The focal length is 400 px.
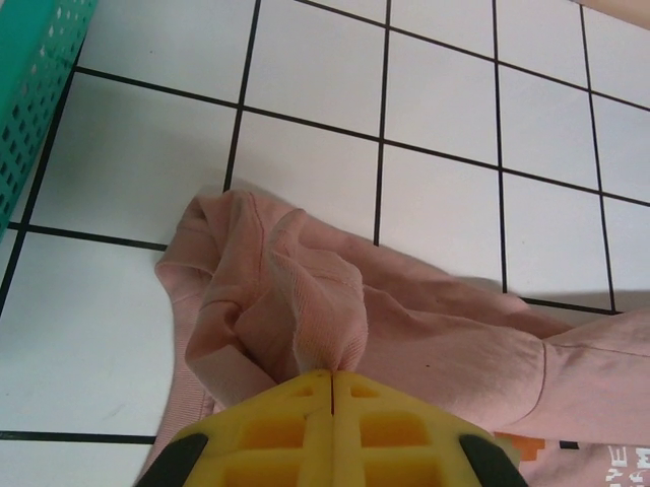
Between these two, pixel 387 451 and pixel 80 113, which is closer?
pixel 387 451

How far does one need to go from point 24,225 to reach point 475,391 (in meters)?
0.27

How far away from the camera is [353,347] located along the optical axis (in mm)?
103

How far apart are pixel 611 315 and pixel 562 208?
0.293 feet

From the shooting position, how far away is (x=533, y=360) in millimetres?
254

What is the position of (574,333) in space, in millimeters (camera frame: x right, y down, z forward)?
(172, 60, 272)

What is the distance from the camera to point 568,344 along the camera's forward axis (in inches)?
10.48

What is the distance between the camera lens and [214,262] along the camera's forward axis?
0.720 ft

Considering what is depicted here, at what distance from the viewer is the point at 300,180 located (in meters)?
0.26

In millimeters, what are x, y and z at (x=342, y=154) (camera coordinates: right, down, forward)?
(13, -62, 272)

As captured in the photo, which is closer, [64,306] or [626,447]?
[64,306]

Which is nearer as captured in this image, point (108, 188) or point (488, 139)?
point (108, 188)

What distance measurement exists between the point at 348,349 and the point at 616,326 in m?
0.27

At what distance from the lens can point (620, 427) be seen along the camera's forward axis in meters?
0.27

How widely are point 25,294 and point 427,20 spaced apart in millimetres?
337

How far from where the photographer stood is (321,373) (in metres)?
0.09

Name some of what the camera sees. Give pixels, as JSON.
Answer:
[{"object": "pink cloth", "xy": [296, 294]}]

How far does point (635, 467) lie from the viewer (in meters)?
0.27
